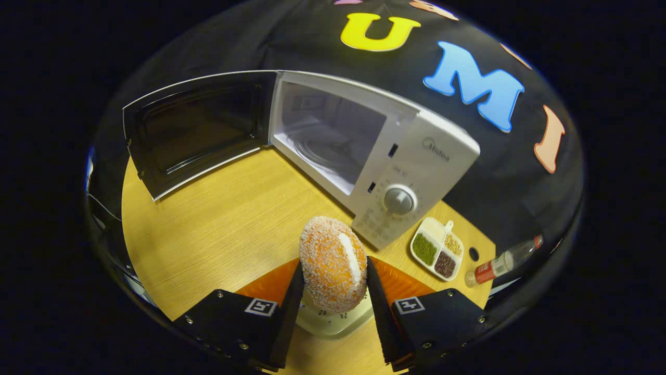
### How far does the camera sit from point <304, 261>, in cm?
Roughly 12.3 cm.

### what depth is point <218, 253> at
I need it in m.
Looks like 0.194 m.

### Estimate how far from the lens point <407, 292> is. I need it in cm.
It's about 7.7 cm away.

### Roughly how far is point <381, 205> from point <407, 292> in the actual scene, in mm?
My estimate is 148 mm.

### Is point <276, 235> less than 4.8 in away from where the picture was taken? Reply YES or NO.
NO.

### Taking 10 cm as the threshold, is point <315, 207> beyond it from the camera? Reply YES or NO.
YES.

